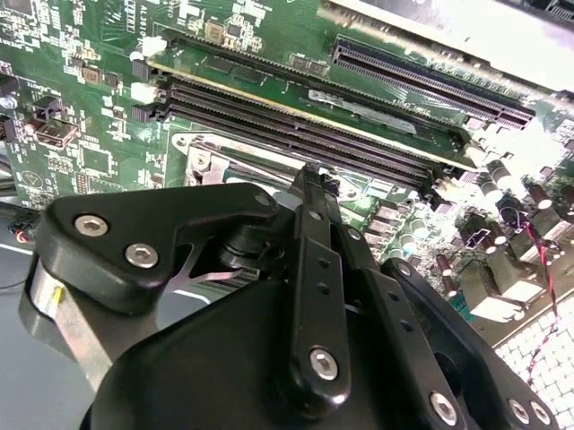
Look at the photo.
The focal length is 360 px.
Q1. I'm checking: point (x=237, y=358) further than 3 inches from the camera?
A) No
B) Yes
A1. A

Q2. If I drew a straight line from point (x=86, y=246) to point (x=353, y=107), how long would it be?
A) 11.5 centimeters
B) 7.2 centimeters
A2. A

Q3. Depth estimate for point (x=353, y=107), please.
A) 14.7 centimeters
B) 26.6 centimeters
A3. A

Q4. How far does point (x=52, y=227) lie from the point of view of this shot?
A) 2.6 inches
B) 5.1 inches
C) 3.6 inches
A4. A

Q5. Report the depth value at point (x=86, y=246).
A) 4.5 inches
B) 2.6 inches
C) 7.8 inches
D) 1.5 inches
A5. B

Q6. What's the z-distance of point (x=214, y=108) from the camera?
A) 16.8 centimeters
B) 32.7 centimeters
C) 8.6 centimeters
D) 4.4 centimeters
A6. A

